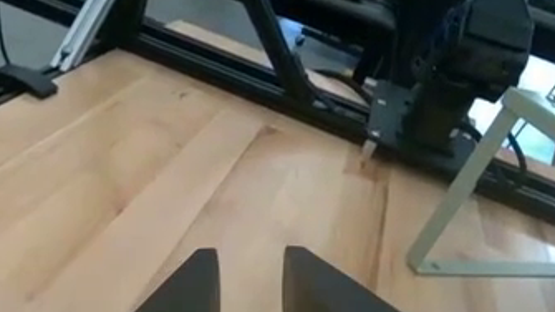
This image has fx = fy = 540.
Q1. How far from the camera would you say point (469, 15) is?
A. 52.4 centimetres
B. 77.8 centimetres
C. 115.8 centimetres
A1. A. 52.4 centimetres

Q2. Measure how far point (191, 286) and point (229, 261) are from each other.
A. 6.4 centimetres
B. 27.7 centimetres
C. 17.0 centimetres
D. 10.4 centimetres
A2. B. 27.7 centimetres

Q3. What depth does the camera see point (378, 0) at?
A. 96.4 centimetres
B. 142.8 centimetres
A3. A. 96.4 centimetres

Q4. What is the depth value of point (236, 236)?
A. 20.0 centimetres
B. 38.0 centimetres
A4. B. 38.0 centimetres

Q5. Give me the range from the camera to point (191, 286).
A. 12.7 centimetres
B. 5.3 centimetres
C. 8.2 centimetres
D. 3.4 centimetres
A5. C. 8.2 centimetres

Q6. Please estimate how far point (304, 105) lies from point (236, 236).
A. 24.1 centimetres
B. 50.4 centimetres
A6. A. 24.1 centimetres

